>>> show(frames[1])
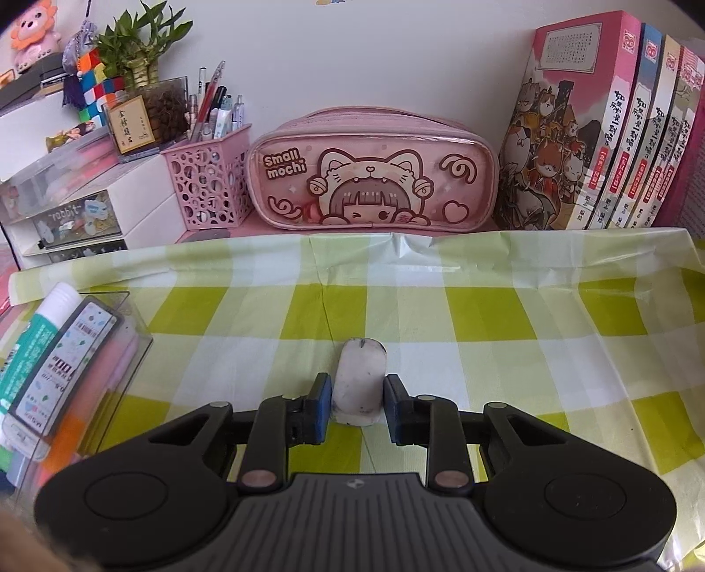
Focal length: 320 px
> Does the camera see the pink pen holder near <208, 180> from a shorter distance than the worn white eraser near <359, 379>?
No
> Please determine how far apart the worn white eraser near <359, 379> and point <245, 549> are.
0.101 m
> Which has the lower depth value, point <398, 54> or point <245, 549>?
Point <245, 549>
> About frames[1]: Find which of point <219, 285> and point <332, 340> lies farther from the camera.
Point <219, 285>
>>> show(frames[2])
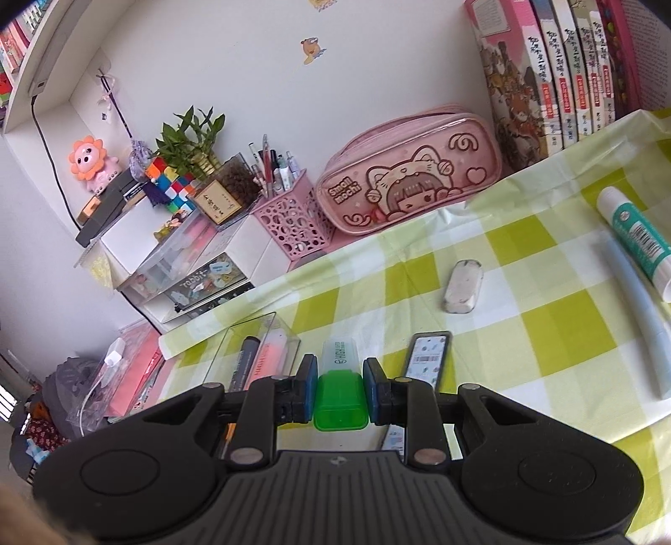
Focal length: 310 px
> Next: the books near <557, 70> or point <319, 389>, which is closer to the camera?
Point <319, 389>
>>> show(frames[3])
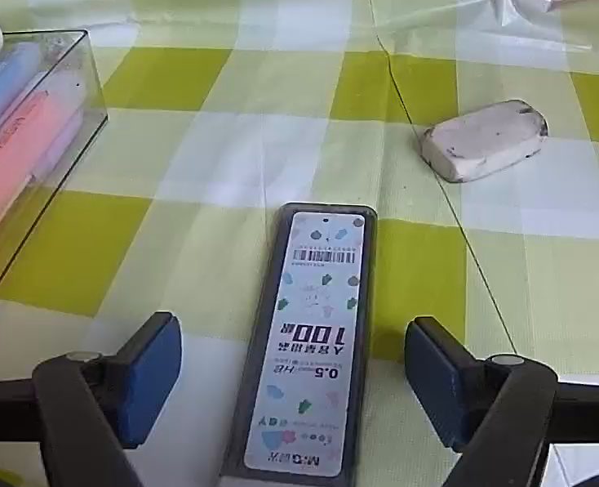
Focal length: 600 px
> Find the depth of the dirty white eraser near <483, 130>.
0.215 m
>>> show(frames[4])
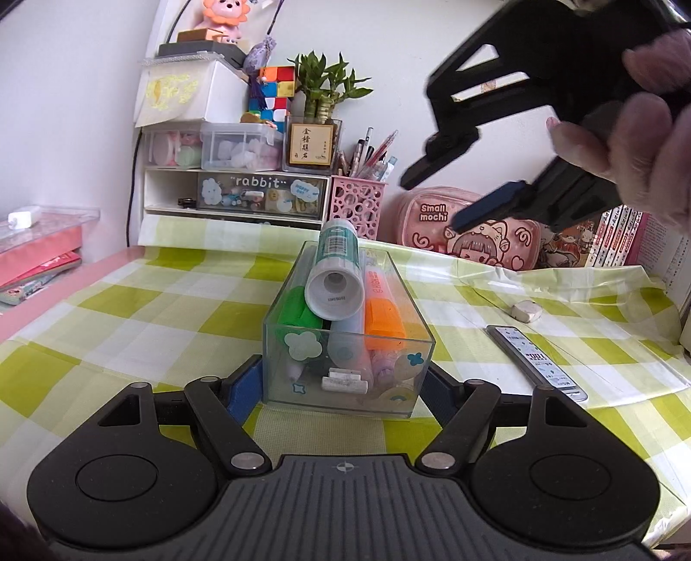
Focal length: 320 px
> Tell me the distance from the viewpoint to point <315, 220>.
0.337 m
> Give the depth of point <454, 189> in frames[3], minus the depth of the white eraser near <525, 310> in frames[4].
-0.067 m
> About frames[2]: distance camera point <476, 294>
0.221 m
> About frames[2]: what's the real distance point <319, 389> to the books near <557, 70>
0.286 m
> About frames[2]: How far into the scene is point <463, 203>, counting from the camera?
0.291 m
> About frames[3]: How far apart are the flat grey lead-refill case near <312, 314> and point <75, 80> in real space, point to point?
0.133 m
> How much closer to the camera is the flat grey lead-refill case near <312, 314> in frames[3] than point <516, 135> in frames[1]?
0.098 m
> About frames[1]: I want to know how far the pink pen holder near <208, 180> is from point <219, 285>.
0.122 m
